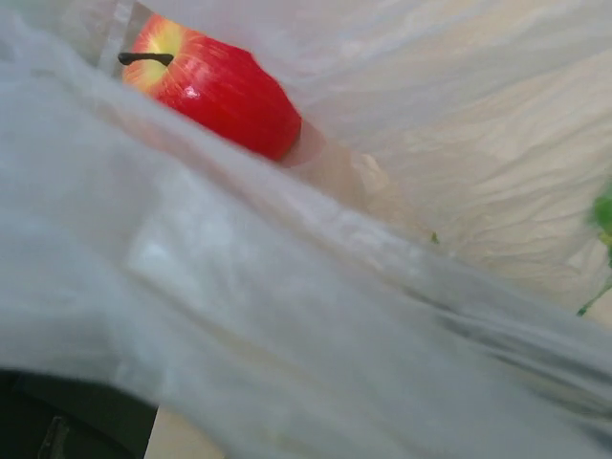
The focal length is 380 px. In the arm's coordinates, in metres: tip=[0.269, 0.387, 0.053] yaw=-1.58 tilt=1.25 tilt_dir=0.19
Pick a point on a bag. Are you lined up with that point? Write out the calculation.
Bag: at (288, 316)
Spot straight below the gripper: (318, 288)
Error right in the image ≈ -0.015 m
Error up in the image ≈ -0.011 m
Image right, in the arm's axes = (cos(yaw), sin(yaw)) = (cos(-1.58), sin(-1.58)) = (-0.009, -1.000)
Image up, in the arm's axes = (-sin(yaw), cos(yaw)) = (1.000, -0.009)
Move = error right × image right + error up × image up = -0.015 × (-0.009, -1.000) + (-0.011) × (1.000, -0.009) = (-0.011, 0.015) m
Target = tip + move = (0.269, 0.387) + (-0.011, 0.015) = (0.258, 0.402) m
Length of the move = √((-0.011)² + 0.015²) = 0.019 m
Lined up (within 0.02 m)? 0.019 < 0.02, so yes
